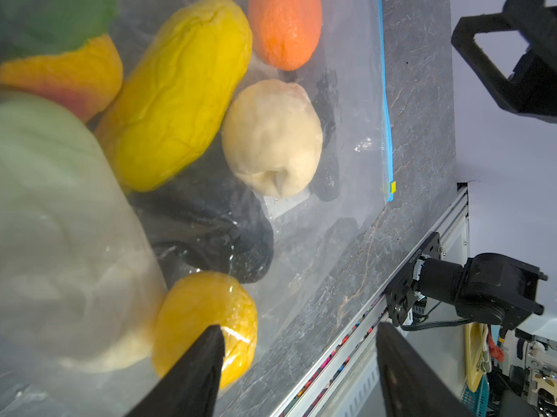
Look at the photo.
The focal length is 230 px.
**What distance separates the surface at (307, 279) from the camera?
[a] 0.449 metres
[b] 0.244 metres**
b

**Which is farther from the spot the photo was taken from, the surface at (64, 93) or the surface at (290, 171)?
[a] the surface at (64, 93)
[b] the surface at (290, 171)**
b

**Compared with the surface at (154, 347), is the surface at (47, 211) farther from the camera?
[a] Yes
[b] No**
b

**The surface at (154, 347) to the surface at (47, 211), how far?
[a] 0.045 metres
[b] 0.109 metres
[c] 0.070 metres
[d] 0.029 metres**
c

